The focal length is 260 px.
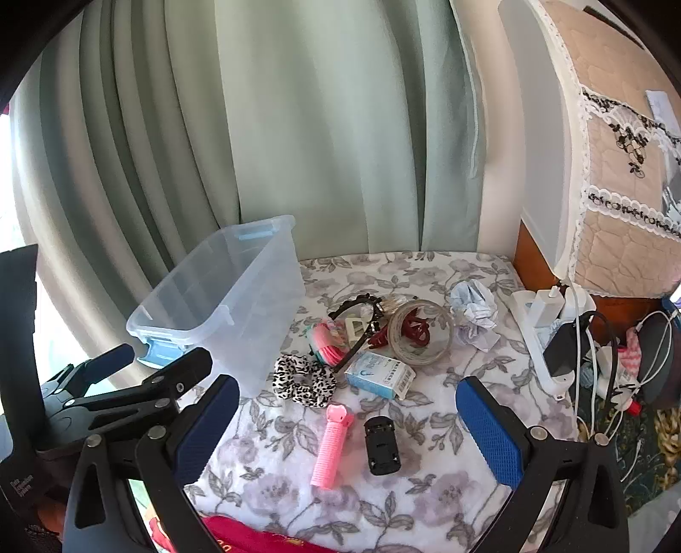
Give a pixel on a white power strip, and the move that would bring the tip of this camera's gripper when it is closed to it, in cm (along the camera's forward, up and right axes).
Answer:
(549, 340), offset (15.7, -2.2, 29.0)

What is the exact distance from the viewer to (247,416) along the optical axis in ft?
1.095

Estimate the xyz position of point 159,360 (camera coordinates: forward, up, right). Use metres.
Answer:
(0.267, -0.078, -0.237)

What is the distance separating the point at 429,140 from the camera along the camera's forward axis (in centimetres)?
36.8

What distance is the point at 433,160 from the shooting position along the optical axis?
393mm

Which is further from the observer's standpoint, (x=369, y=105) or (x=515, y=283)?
(x=515, y=283)

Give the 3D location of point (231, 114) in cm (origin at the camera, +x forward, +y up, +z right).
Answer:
(33.3, 31.8, -19.5)

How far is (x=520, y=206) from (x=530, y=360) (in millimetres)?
318

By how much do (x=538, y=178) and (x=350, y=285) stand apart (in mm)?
415

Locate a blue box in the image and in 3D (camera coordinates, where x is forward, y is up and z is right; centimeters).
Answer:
[379,377], at (32.2, -9.8, 4.3)

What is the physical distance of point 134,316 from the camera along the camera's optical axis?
298 millimetres

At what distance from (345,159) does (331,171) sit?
0.035 metres

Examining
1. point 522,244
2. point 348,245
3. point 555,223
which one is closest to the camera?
point 555,223

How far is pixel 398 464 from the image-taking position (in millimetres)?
237

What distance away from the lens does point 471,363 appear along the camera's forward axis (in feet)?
1.093

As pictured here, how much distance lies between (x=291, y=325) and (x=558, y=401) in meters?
0.450

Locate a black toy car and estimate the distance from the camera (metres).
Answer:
(382, 445), 0.257 metres

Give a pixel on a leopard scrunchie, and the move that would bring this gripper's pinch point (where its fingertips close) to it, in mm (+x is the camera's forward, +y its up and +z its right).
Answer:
[303, 380], offset (209, -71, -57)

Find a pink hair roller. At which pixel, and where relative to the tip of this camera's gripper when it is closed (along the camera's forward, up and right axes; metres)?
[331, 447], offset (0.136, -0.132, -0.017)

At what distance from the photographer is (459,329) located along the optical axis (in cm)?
38.3

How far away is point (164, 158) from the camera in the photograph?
37.5 cm

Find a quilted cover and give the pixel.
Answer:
(617, 170)

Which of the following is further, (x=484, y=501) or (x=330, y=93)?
(x=330, y=93)
